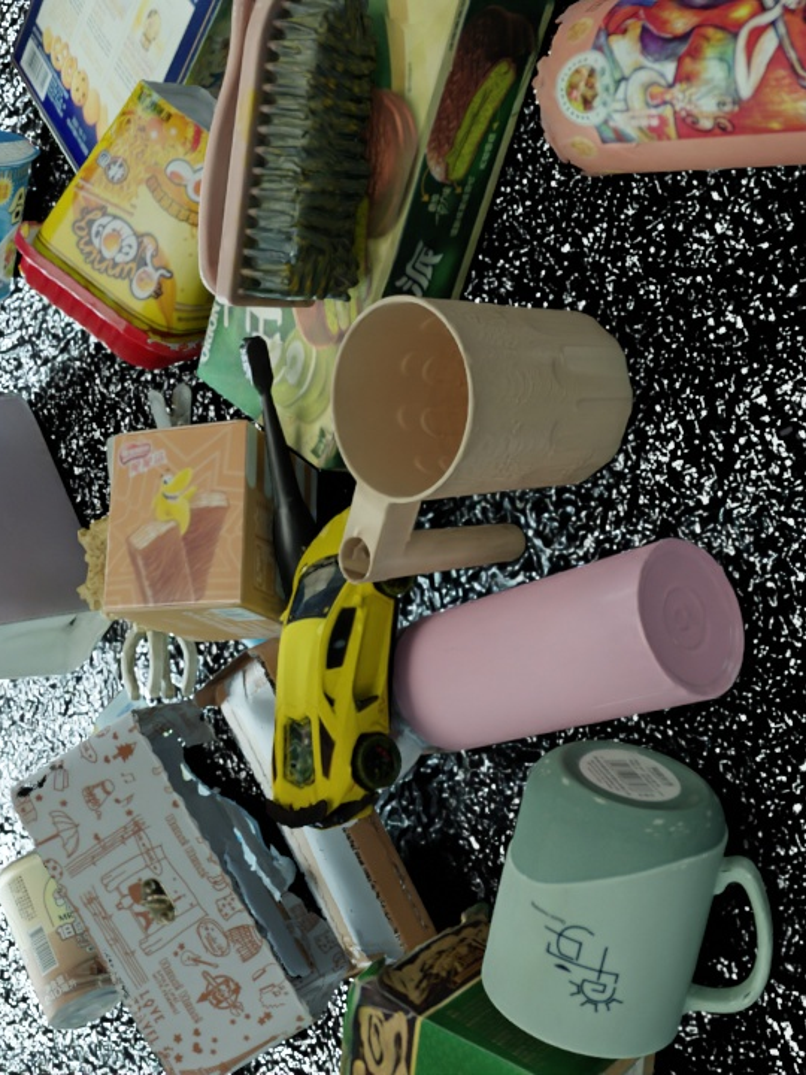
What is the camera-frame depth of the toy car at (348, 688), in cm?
62.9
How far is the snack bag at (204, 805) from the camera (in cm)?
85.2
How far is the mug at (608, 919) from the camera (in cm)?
56.2
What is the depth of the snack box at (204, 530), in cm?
71.3
